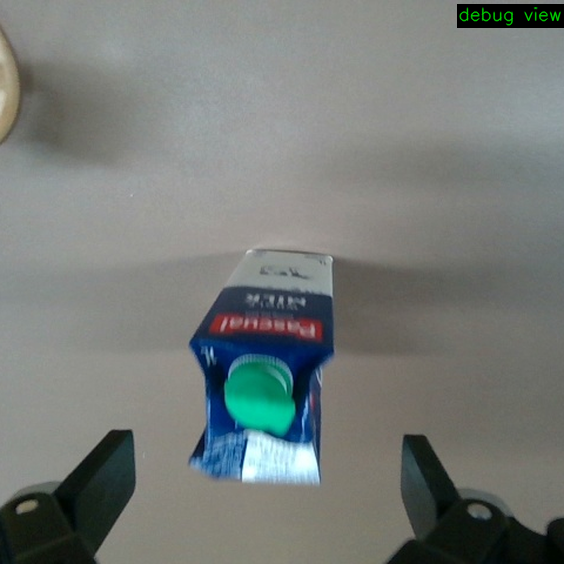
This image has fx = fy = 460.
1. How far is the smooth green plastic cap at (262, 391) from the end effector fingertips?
4.8 cm
